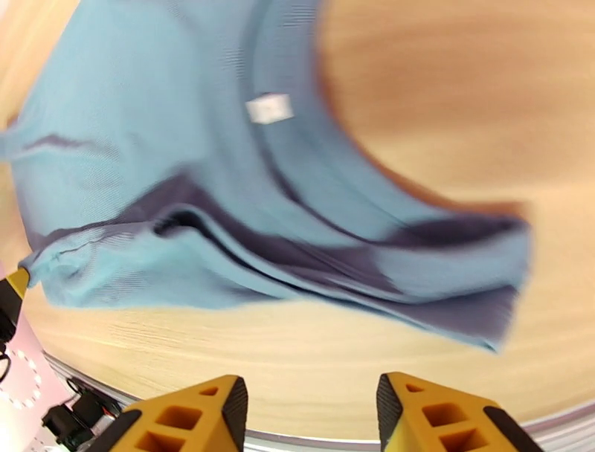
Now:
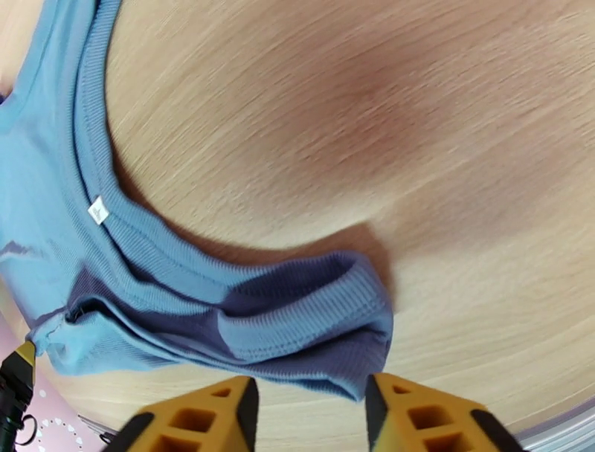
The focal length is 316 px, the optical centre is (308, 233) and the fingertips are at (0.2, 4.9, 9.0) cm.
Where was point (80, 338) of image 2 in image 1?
[118, 261]
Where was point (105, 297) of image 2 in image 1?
[206, 212]
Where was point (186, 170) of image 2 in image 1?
[395, 103]
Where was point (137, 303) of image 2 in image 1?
[265, 225]
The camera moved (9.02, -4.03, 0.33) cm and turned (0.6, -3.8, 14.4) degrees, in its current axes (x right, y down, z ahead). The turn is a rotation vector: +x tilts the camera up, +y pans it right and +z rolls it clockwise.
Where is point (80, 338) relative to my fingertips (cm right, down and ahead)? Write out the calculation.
Match in image 1: (118, 261)
Lens distortion: too large to triangulate
Depth by eye ≈ 22.2 cm
Right of the camera ≈ -21.8 cm
Down from the camera ≈ 10.0 cm
Offset = (right, down, depth) - fingertips = (-21.8, 10.0, 22.2) - (0.2, 4.9, 9.0) = (-22.0, 5.1, 13.2) cm
Would closing now pinch that exact spot? no
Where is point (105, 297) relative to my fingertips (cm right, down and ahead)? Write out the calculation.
Match in image 1: (206, 212)
Lens distortion: too large to triangulate
Depth by eye ≈ 17.3 cm
Right of the camera ≈ -13.7 cm
Down from the camera ≈ 4.3 cm
Offset = (right, down, depth) - fingertips = (-13.7, 4.3, 17.3) - (0.2, 4.9, 9.0) = (-13.9, -0.6, 8.3) cm
Would closing now pinch that exact spot? no
